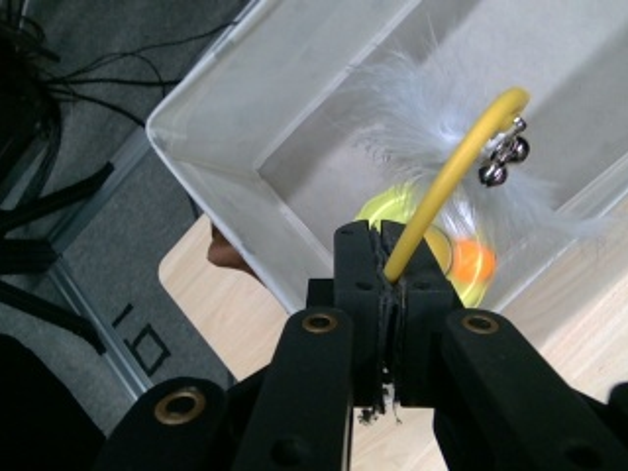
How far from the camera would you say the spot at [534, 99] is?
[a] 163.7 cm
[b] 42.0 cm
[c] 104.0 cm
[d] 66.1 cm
[b]
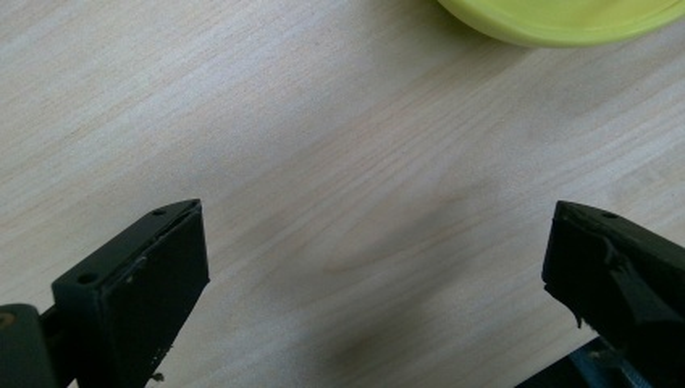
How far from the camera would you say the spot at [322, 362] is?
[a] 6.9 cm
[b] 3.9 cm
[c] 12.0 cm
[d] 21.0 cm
[c]
